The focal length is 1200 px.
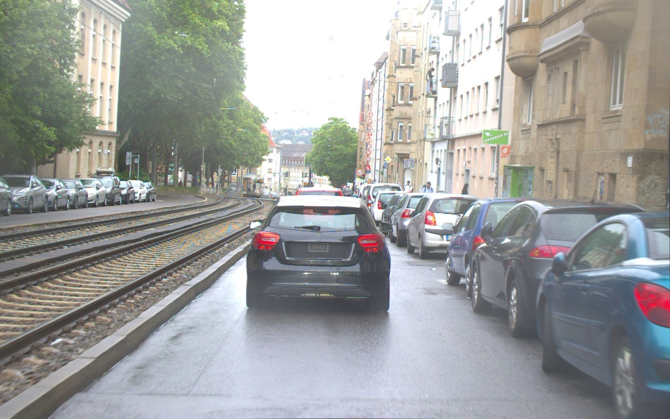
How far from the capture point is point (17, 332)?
40.4 feet

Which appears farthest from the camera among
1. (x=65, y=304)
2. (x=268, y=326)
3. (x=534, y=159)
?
(x=534, y=159)

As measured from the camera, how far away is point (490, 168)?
51369 millimetres

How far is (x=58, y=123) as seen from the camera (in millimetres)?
66571

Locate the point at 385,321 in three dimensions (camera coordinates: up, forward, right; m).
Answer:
(-1.34, 13.82, 0.61)

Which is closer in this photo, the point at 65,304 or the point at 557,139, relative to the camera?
the point at 65,304

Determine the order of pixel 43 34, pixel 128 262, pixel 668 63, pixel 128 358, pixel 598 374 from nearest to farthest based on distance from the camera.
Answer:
1. pixel 598 374
2. pixel 128 358
3. pixel 128 262
4. pixel 668 63
5. pixel 43 34

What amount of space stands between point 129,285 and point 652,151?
1199cm

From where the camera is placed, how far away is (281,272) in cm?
1396

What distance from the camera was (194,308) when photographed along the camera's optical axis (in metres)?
15.0

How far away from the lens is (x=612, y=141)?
28598mm

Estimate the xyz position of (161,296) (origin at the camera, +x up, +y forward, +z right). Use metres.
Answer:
(-1.22, 16.01, -2.29)

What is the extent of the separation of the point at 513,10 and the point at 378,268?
34.4 meters

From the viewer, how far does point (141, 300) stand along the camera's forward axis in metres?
15.9

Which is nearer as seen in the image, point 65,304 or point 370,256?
point 370,256

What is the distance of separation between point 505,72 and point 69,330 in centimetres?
3810

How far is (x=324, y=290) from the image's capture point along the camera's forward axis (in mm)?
13805

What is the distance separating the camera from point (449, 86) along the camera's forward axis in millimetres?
73125

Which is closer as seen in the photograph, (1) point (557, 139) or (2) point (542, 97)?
(1) point (557, 139)

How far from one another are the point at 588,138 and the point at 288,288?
60.6ft

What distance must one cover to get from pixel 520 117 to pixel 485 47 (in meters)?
11.0

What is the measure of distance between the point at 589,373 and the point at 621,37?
65.7 feet

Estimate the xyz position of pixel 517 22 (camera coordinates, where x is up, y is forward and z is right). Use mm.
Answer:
(6925, 45589, 7036)
